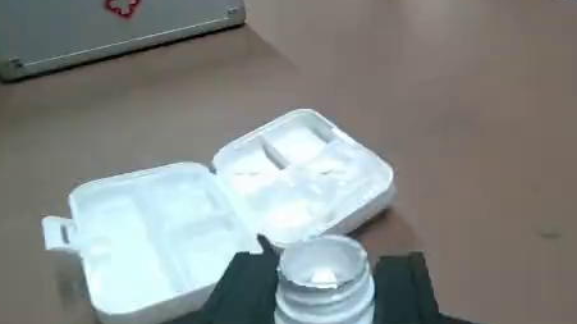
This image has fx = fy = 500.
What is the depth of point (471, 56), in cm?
45.4
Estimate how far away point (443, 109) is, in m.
0.38
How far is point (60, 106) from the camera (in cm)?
42.3
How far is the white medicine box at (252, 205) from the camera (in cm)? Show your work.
Actual size ≈ 15.2 cm
Opposite edges: (83, 267), (382, 159)
Size in pixels = √((382 − 83)² + (267 − 159)²) = 318 px
Distance from the camera = focal length × actual size ÷ size in pixels = 500 × 15.2 ÷ 318 = 23.9 cm
